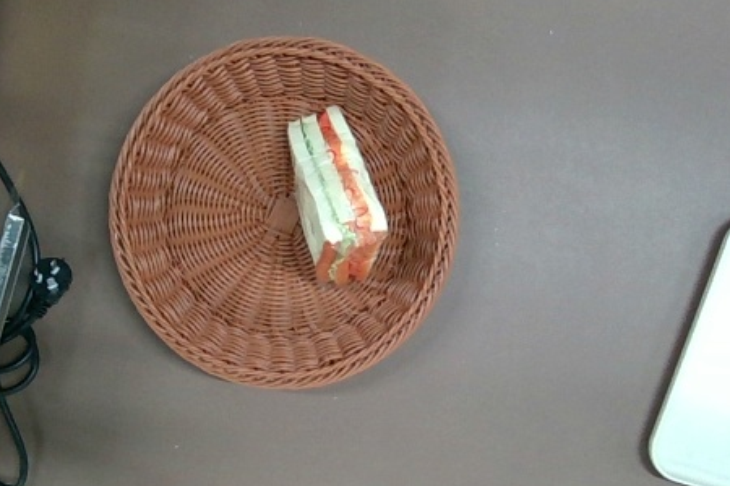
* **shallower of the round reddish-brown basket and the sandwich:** the sandwich
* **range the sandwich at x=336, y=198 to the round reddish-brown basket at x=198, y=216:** 15.4 cm
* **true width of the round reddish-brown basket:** 29.2 cm
